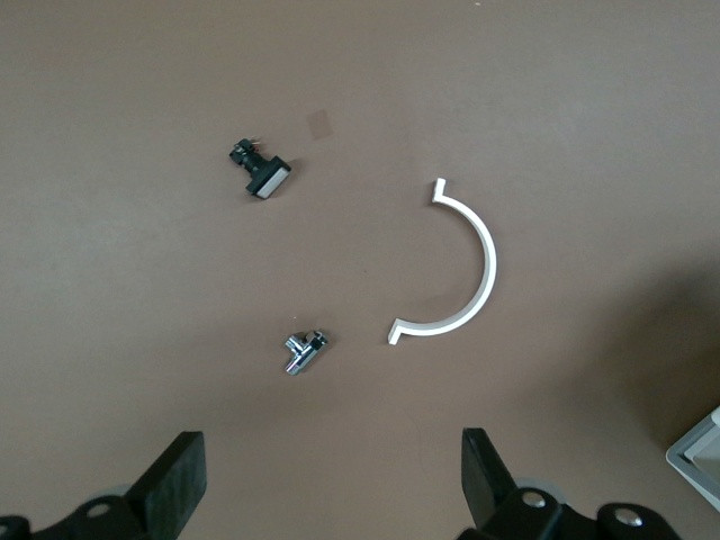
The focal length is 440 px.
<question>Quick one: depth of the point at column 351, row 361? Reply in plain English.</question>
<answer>The point at column 351, row 361 lies at roughly 523 millimetres from the camera.</answer>
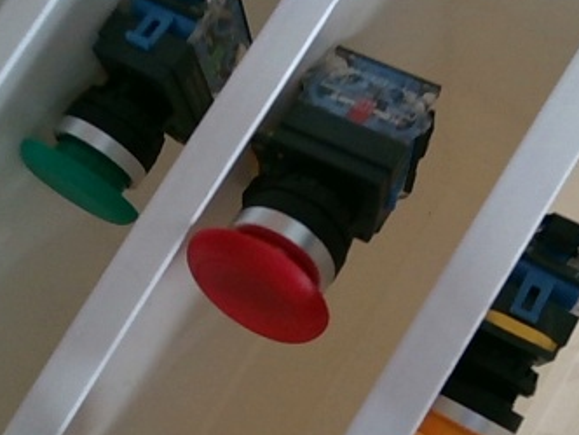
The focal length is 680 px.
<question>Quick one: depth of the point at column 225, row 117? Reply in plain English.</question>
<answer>The point at column 225, row 117 lies at roughly 154 millimetres from the camera.</answer>
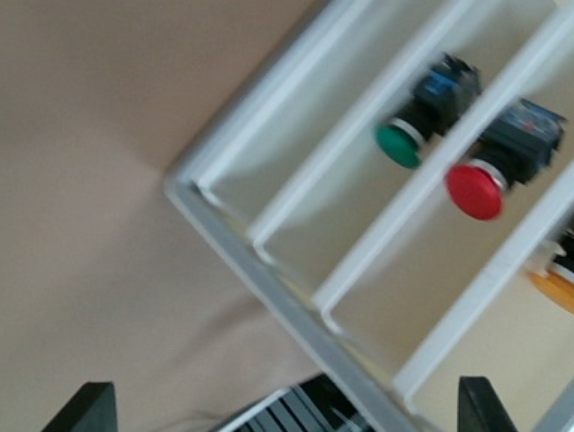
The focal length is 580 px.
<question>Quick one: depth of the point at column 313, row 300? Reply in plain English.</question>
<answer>The point at column 313, row 300 lies at roughly 336 millimetres from the camera.</answer>
